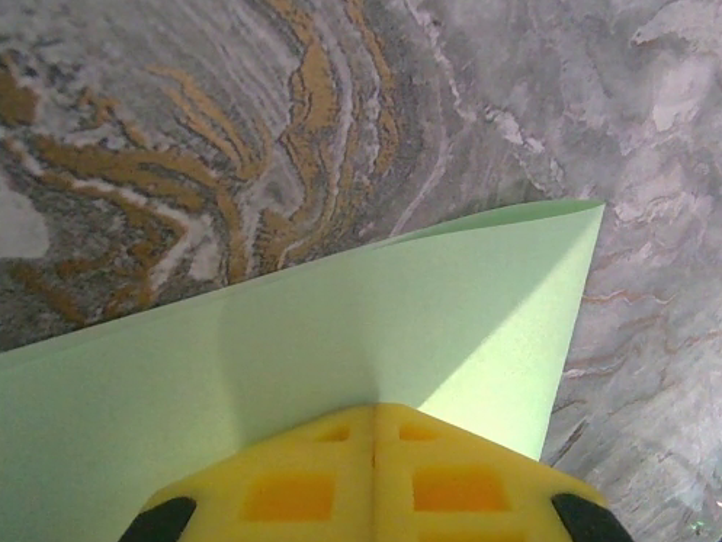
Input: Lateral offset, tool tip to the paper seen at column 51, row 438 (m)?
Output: Left 0.034 m
